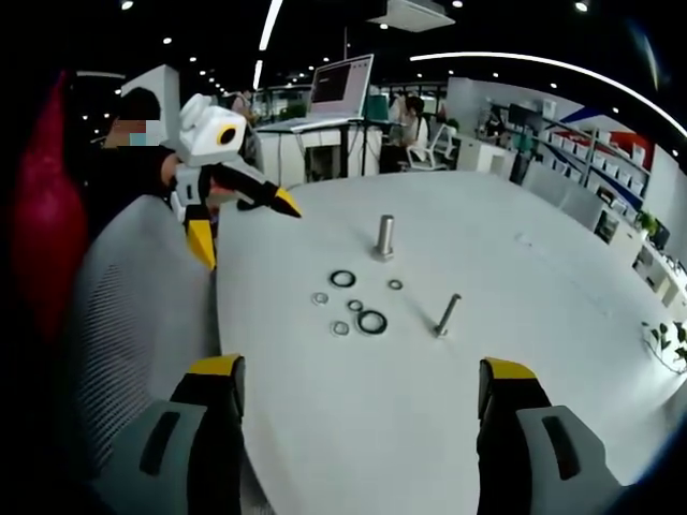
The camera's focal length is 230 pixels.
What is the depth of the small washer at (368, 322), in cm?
25.4
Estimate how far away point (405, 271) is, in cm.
31.8
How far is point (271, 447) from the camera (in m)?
0.133
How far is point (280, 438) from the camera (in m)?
0.142
